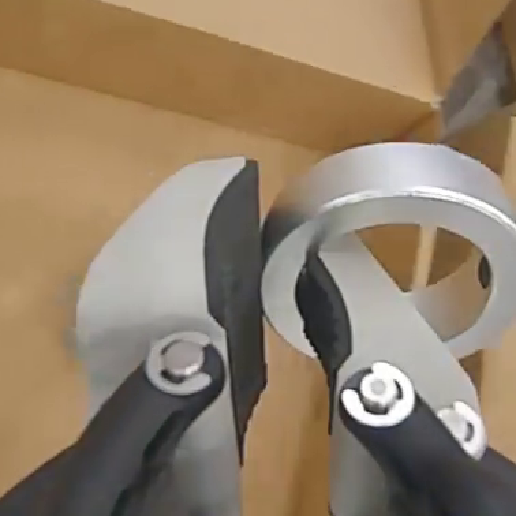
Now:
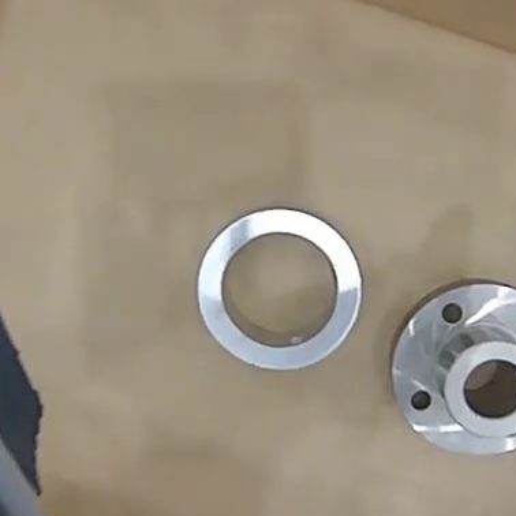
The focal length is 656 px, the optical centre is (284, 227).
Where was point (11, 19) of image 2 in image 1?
out of view
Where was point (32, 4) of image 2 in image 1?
out of view
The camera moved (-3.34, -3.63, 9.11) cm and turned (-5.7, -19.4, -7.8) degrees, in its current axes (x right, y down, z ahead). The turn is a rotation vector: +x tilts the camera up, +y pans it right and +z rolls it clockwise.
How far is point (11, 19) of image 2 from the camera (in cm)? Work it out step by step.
In image 1: out of view, so can't triangulate
Depth ≈ 20.7 cm
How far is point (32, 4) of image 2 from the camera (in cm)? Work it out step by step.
In image 1: out of view, so can't triangulate
Depth ≈ 20.7 cm
